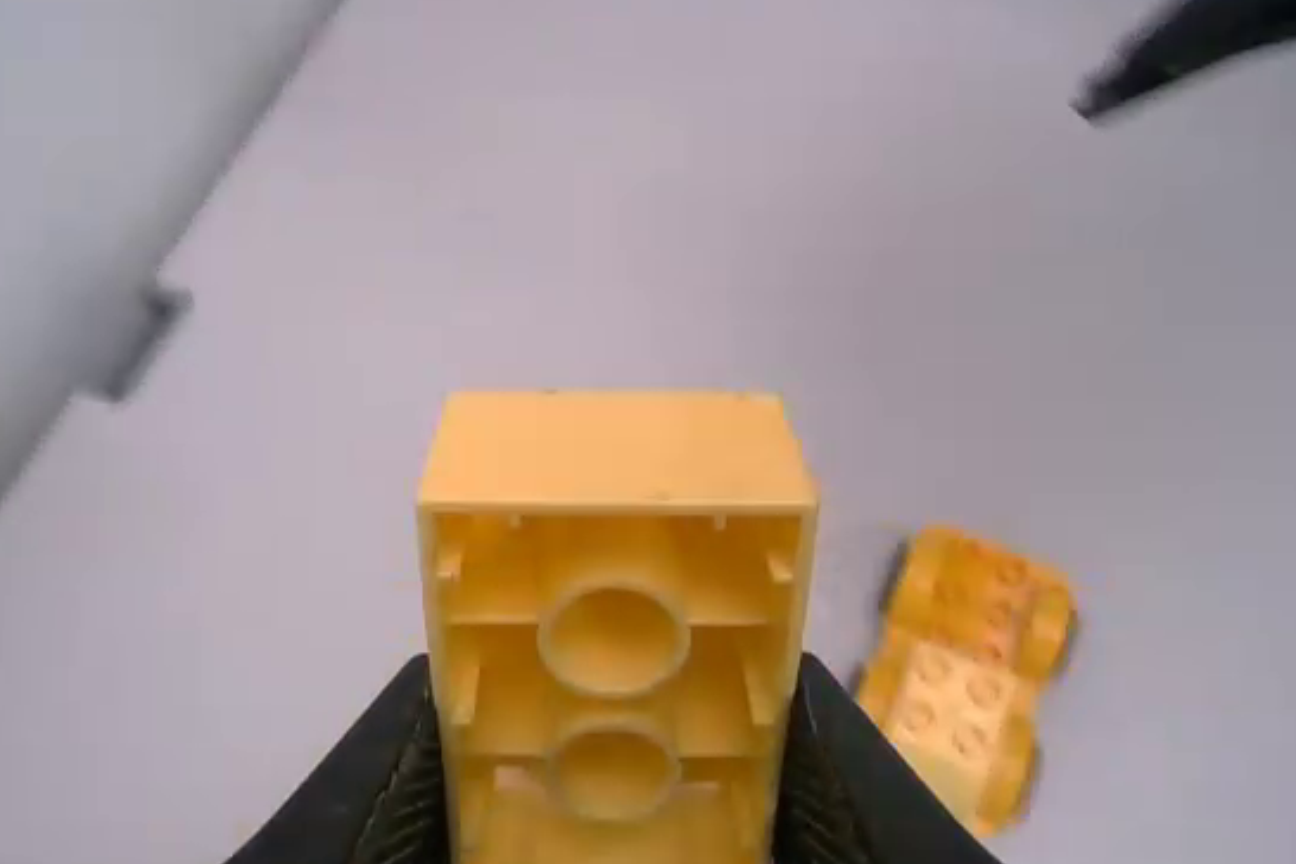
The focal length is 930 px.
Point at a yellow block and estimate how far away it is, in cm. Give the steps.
Position in the image: (613, 454)
Edge pixels: (428, 646), (801, 646)
Size in the image = 801 − 428 = 373 px
Actual size ≈ 3.2 cm
Distance from the camera = focal length × actual size / size in the image = 930 × 3.2 / 373 = 8.0 cm
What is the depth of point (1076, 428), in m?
0.365
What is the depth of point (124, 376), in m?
0.456
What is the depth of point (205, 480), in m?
0.419
